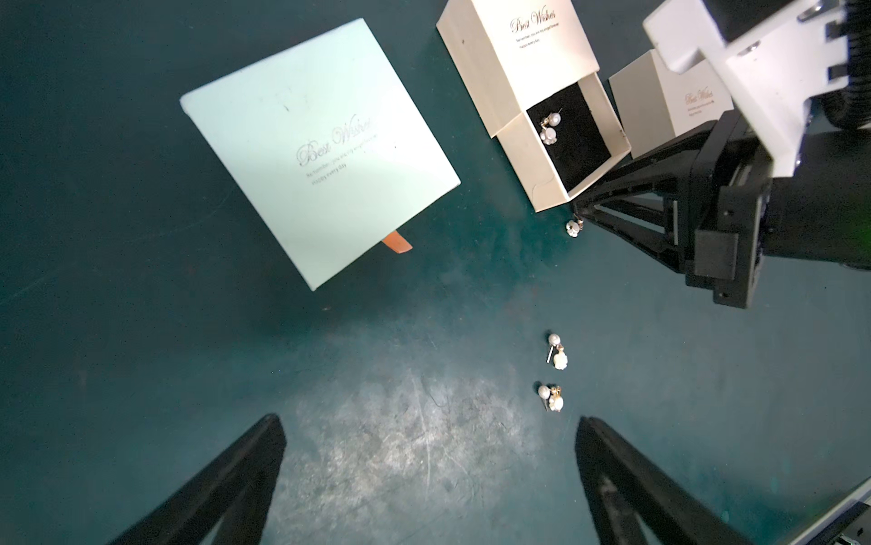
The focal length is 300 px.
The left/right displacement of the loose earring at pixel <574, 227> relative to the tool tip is 0.107 m right.
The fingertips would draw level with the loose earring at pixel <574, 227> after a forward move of 0.154 m.
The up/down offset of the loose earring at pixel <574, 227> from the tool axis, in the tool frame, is 0.009 m up.
